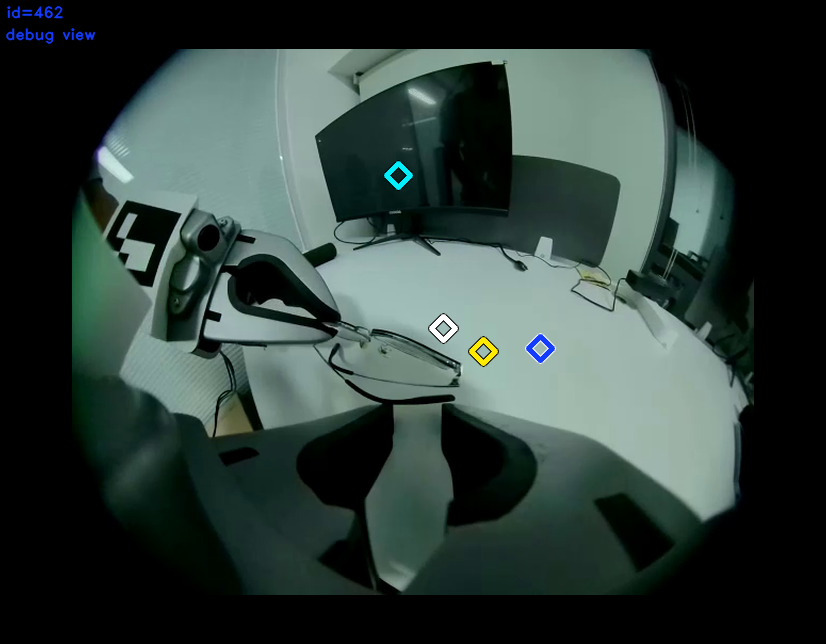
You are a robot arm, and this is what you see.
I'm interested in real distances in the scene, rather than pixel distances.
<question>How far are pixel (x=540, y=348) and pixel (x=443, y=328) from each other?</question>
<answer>About 4.5 in, straight-line.</answer>
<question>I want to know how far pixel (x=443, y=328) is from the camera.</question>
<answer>It's about 7.6 in away.</answer>
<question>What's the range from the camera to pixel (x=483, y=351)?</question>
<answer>Maybe 6.4 in.</answer>
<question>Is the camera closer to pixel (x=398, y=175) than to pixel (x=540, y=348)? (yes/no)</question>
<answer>no</answer>
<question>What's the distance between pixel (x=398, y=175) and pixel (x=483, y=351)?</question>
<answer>Roughly 19.6 in in a straight line.</answer>
